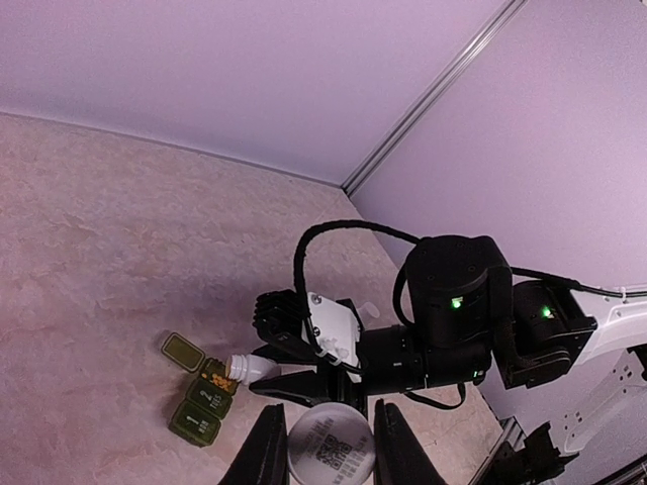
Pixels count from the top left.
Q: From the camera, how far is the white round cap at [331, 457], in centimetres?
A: Along the camera's viewing axis, the white round cap at [331, 457] is 8.4 centimetres out.
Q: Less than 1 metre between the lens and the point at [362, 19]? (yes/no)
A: yes
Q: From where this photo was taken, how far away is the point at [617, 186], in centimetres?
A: Relative to the camera, the point at [617, 186] sits at a depth of 55.7 centimetres.
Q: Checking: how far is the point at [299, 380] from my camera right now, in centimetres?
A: The z-distance from the camera to the point at [299, 380] is 27.0 centimetres.
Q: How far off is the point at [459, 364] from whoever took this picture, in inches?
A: Along the camera's viewing axis, the point at [459, 364] is 9.9 inches out.
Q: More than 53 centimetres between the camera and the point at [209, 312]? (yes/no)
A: no
